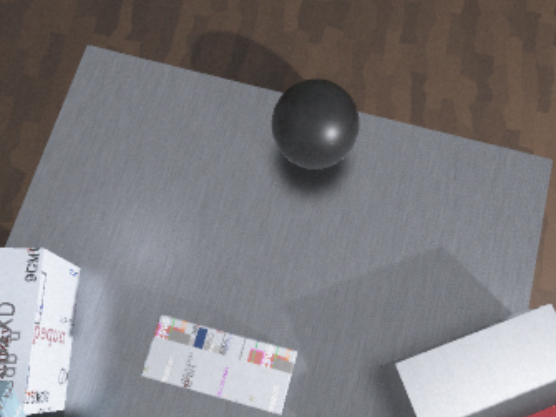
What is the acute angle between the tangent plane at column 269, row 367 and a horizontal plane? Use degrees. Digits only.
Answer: 0
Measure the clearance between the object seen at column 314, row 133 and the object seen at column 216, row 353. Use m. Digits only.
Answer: 0.13
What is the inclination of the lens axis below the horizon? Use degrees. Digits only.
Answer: 72
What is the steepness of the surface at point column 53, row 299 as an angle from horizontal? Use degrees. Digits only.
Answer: 90
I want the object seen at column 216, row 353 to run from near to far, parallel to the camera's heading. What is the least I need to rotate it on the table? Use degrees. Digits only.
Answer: 73
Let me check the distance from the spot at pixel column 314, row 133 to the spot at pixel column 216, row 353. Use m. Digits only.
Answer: 0.17
